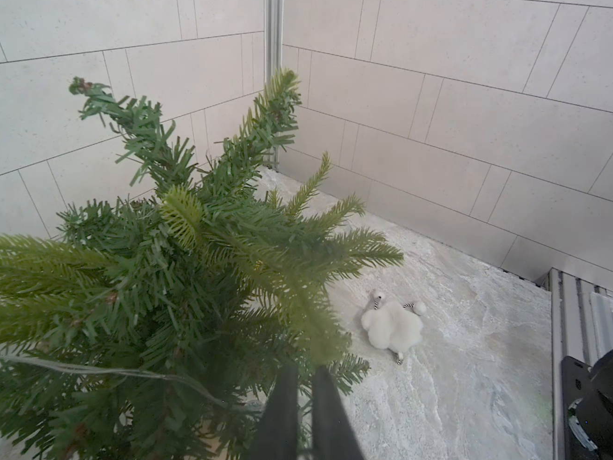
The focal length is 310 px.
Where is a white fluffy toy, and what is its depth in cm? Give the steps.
Pixel: (394, 327)
Opposite edges: (361, 320), (420, 335)
Apparent size = sqrt((420 - 361)^2 + (335 - 320)^2) = 61 px
Actual size ≈ 9.3 cm
Depth = focal length * actual size / apparent size = 310 * 9.3 / 61 = 47.3 cm
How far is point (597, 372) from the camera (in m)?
0.36
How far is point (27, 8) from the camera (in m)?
0.40
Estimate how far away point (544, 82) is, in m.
0.53
